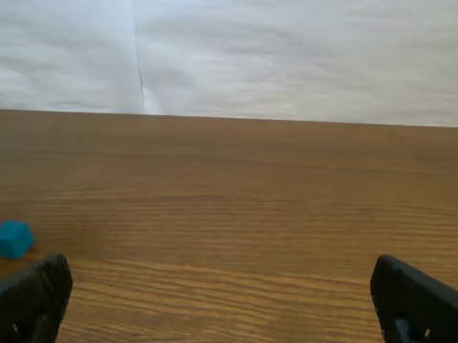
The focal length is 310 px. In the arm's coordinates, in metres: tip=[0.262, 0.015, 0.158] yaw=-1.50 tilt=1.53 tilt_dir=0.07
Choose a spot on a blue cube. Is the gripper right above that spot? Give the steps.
Blue cube: at (10, 239)
Where the gripper would land: below the picture
Gap right in the picture ~ -0.218 m
Gap up in the picture ~ 0.164 m
Picture right, in the arm's axes = (cos(yaw), sin(yaw)) = (cos(-1.50), sin(-1.50)) = (0.071, -0.997)
Picture up, in the arm's axes = (-sin(yaw), cos(yaw)) = (0.997, 0.071)
Move = gap right * picture right + gap up * picture up = -0.218 * (0.071, -0.997) + 0.164 * (0.997, 0.071) = (0.148, 0.229) m
Target = tip + move = (0.262, 0.015) + (0.148, 0.229) = (0.410, 0.244) m
Length of the move = sqrt(0.148**2 + 0.229**2) = 0.273 m
Lined up (within 0.02 m)? 0.273 >= 0.02, so no
